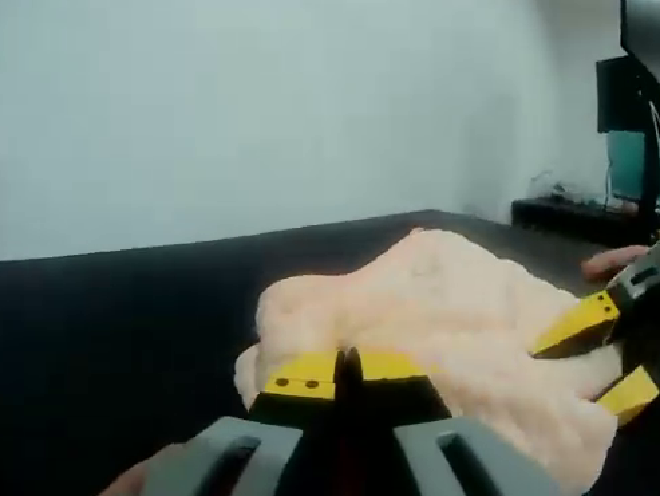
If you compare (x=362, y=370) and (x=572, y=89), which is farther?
(x=572, y=89)

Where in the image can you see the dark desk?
[91, 317]

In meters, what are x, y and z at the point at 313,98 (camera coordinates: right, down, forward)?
(-0.032, -0.260, 0.449)

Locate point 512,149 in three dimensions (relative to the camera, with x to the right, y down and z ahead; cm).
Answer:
(77.0, -40.7, 97.0)

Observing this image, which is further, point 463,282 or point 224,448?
point 463,282

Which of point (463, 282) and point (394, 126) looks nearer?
point (463, 282)

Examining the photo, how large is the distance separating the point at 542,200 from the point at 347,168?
1.206 meters

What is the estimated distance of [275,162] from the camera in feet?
1.475

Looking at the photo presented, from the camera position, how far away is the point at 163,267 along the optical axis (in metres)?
0.292

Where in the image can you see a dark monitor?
[653, 35]

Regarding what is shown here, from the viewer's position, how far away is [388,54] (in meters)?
0.507

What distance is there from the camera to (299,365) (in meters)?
0.090

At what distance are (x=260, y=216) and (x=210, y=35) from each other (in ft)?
1.021

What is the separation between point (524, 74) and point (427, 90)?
2.793ft

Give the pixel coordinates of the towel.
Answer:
[453,331]

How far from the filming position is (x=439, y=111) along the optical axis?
2.134ft

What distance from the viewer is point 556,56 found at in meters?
1.207

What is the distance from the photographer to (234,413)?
4.61 inches

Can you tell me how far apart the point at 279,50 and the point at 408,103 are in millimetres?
337

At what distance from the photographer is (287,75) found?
0.407 m
